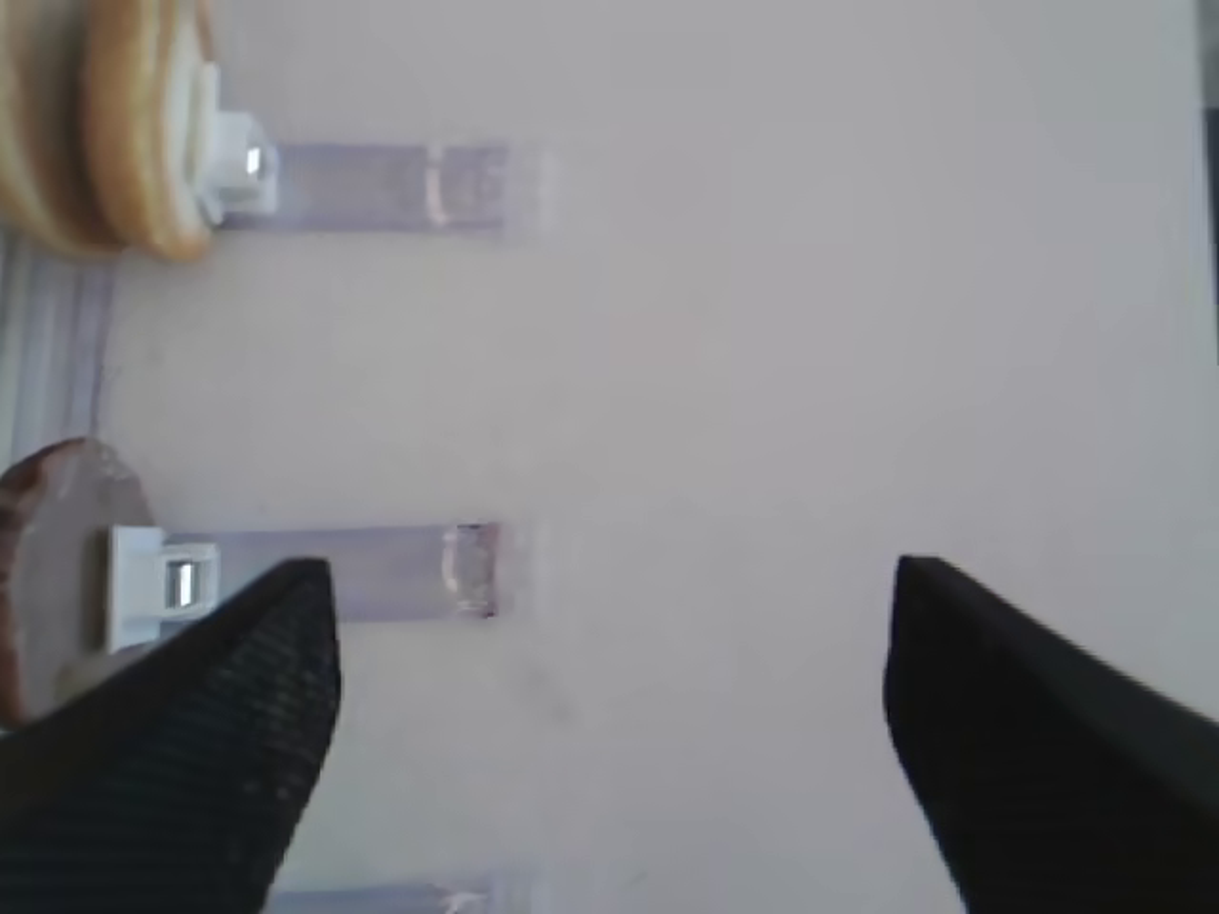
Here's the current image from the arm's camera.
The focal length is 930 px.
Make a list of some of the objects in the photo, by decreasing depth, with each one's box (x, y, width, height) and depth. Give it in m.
- clear plastic strip: [225, 143, 316, 95], 0.365 m
- clear plastic strip: [170, 524, 335, 99], 0.348 m
- white plastic clip: [192, 63, 88, 162], 0.321 m
- white plastic clip: [107, 527, 112, 126], 0.303 m
- brown round wooden disc: [0, 438, 152, 289], 0.272 m

